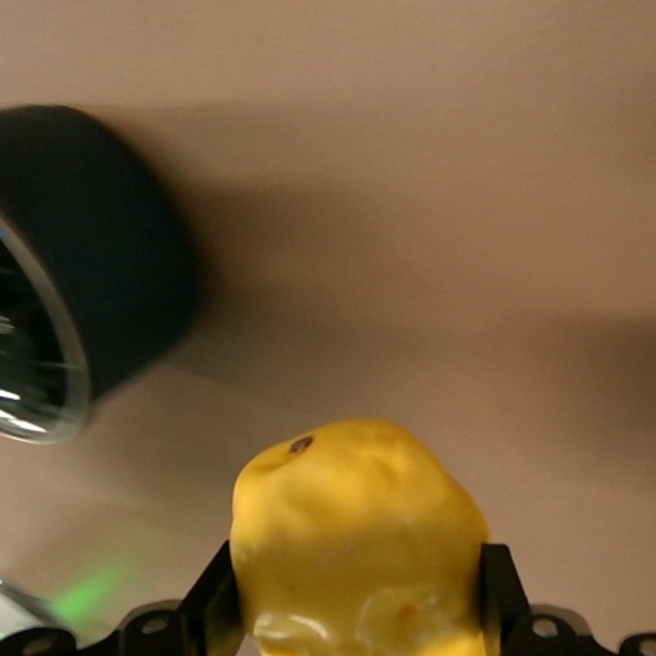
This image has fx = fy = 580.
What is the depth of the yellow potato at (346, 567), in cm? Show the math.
Real span ≈ 5.7 cm
Edge pixels: (234, 567), (477, 567)
Span in pixels = 477 - 234 = 243 px
Depth = focal length · real span / span in pixels = 580 · 5.7 / 243 = 13.6 cm
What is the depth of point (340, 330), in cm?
30.3
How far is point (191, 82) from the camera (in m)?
0.266
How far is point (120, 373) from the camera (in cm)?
30.8
